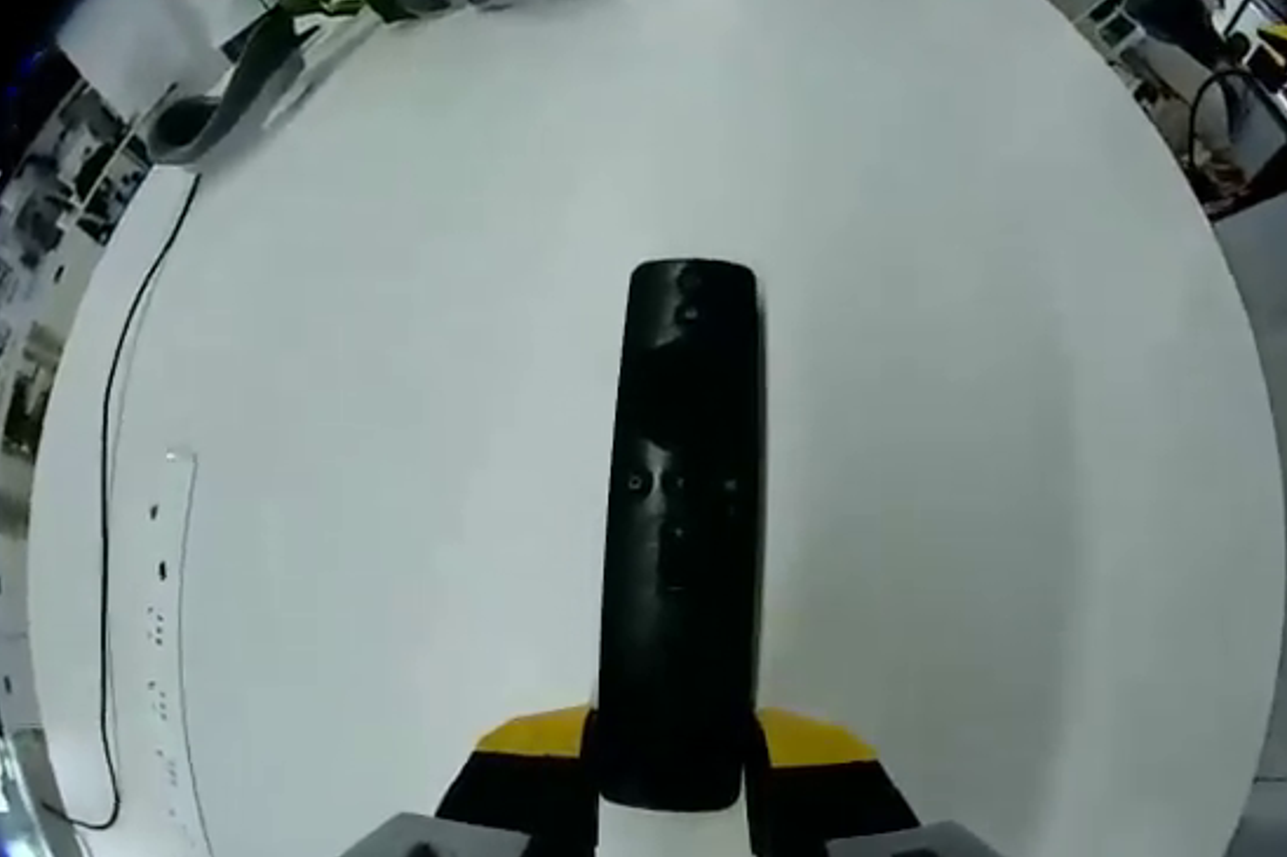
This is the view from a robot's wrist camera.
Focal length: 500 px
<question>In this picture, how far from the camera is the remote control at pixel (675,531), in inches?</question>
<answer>Close to 4.5 in.</answer>
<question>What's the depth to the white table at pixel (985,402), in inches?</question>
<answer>Depth: 5.3 in.</answer>
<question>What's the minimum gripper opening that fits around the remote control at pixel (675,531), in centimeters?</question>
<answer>About 3.7 cm across.</answer>
